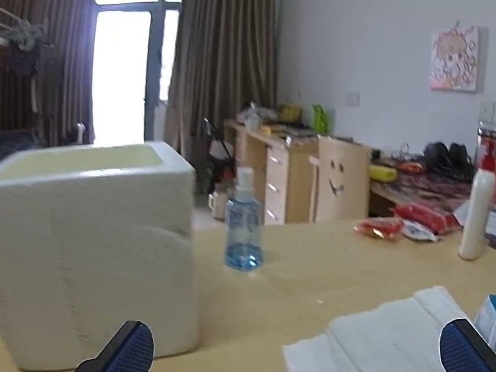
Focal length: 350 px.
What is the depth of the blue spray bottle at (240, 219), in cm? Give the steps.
True size ≈ 4.5 cm
Opposite edges: (226, 219), (262, 219)
Apparent size = 262 - 226 = 36 px
Depth = focal length × true size / apparent size = 350 × 4.5 / 36 = 43.8 cm
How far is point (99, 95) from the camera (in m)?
3.067
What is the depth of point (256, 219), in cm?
43.0
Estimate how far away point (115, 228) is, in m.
0.213
